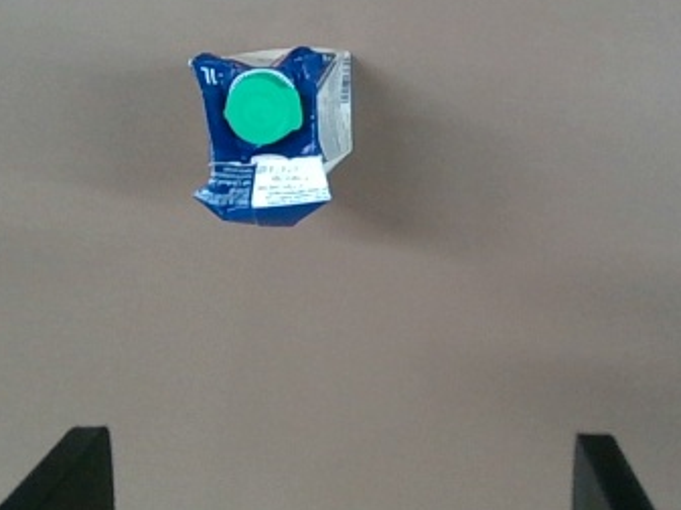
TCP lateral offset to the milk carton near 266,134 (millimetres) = 49 to the left
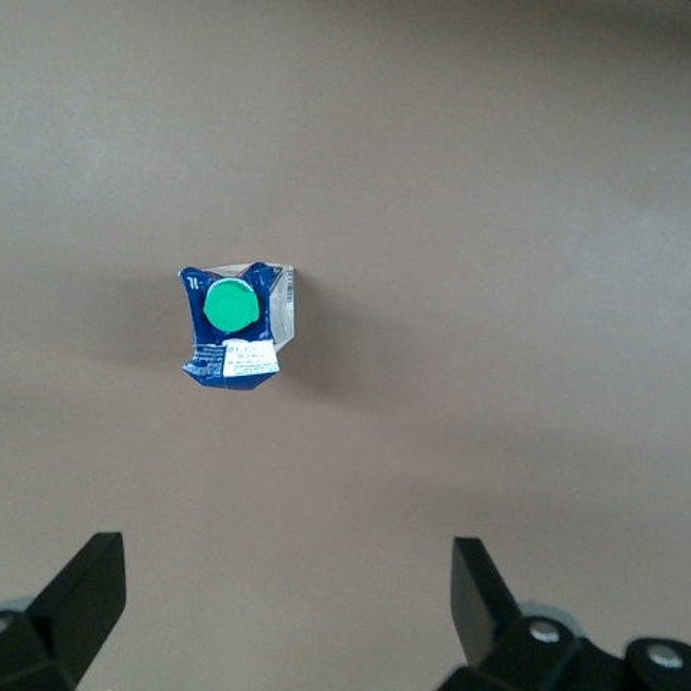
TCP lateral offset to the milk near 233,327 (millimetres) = 49 to the left
